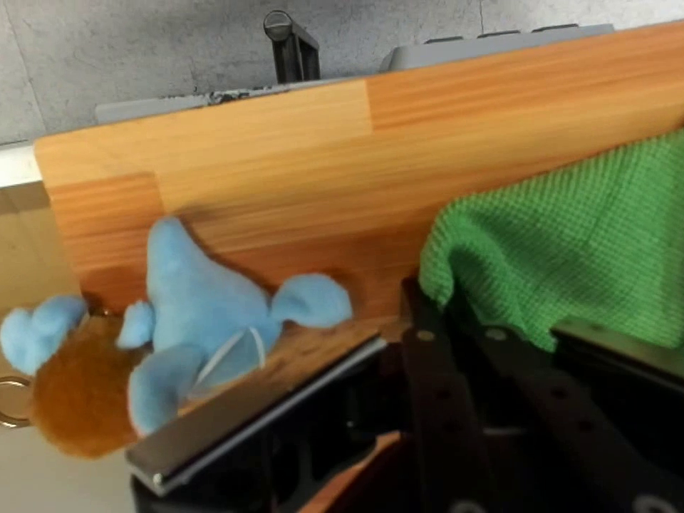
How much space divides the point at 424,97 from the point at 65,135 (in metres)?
0.12

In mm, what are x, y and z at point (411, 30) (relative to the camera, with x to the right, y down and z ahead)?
(90, -292, 675)

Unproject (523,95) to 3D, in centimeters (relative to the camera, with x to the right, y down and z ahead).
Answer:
(5.5, -4.9, 15.9)

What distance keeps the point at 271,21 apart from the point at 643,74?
0.690ft

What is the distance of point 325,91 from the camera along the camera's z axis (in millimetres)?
161

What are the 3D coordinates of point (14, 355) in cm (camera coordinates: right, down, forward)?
(-11.1, 3.3, 17.9)

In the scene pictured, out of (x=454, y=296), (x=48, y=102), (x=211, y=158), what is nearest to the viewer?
(x=454, y=296)

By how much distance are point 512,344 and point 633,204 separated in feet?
0.22

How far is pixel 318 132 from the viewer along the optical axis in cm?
16.6

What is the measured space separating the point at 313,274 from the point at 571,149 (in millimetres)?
94

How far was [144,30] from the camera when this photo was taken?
2.270 feet

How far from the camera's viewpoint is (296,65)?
320 millimetres

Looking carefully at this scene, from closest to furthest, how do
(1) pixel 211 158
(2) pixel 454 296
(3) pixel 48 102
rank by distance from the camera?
(2) pixel 454 296
(1) pixel 211 158
(3) pixel 48 102

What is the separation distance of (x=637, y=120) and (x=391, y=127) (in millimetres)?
76

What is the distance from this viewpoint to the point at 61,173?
0.18 meters

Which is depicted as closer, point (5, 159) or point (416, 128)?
point (416, 128)

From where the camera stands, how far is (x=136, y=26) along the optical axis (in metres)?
0.69

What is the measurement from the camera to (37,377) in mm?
168

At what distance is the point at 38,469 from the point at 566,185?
318 mm

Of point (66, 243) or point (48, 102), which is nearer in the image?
point (66, 243)

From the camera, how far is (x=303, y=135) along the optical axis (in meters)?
0.17

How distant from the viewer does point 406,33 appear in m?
0.68
